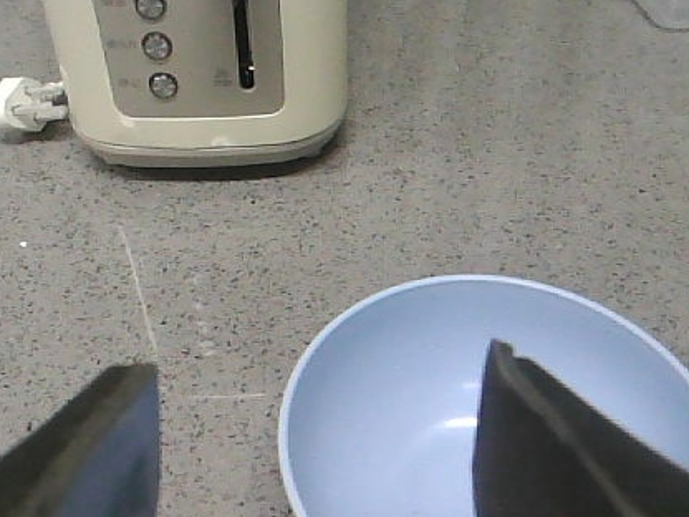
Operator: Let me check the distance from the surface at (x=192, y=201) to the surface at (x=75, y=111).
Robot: I get 74 millimetres.
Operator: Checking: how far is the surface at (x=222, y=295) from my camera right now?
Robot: Roughly 369 millimetres.
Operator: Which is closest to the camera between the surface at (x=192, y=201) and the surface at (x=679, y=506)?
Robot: The surface at (x=679, y=506) is the nearer one.
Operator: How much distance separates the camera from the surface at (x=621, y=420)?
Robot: About 286 millimetres.
